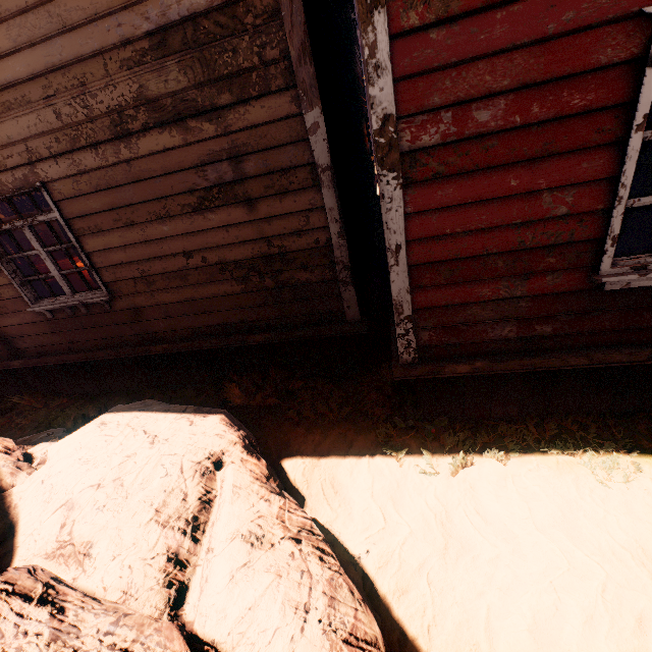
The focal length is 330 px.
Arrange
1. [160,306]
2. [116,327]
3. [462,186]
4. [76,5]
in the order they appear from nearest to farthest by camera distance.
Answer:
1. [462,186]
2. [76,5]
3. [160,306]
4. [116,327]

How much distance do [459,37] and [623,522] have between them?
3.73m

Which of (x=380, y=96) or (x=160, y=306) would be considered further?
(x=160, y=306)

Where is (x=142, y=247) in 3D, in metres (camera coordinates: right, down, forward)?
(-2.29, -0.98, 4.06)

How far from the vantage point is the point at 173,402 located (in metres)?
5.07

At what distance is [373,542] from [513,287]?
254 centimetres

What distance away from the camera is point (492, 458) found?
3.32 metres

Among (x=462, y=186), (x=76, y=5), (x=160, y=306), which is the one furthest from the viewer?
(x=160, y=306)

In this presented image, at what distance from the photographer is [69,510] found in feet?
8.60

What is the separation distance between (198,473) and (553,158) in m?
3.70

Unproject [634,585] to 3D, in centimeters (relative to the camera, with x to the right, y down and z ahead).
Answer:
(219, 184, 232)

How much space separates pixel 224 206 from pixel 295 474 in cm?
310

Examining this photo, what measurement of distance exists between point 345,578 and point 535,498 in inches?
74.7

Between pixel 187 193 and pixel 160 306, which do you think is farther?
pixel 160 306

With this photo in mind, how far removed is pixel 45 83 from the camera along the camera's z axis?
3.23 metres

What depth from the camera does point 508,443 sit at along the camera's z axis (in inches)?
133

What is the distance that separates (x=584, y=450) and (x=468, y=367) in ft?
4.69

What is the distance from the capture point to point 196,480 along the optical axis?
112 inches

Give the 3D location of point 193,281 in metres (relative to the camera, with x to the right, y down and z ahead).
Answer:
(-1.72, -0.57, 4.21)

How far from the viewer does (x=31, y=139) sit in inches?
139

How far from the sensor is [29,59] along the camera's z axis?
3131mm

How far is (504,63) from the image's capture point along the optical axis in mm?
1986

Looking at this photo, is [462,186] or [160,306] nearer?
[462,186]
